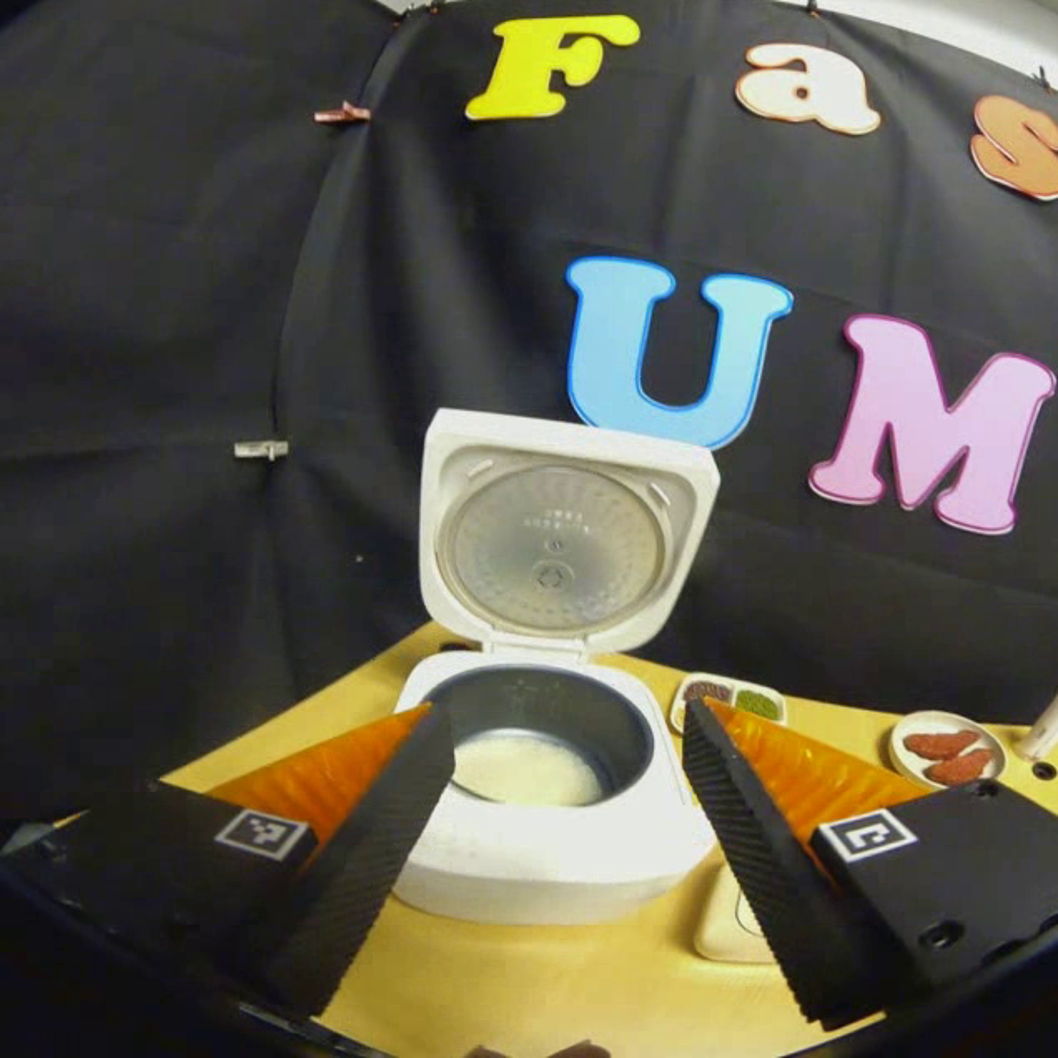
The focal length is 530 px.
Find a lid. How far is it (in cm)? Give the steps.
Pixel: (563, 506)
Opposite edges: (420, 522), (694, 555)
Apparent span = √((694 − 420)² + (555 − 522)²) = 276 px
True span ≈ 23.9 cm
Distance from the camera = focal length × true span / apparent span = 530 × 23.9 / 276 = 45.9 cm
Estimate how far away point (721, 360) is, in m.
0.71
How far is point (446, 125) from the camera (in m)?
0.75
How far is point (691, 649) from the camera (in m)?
0.77
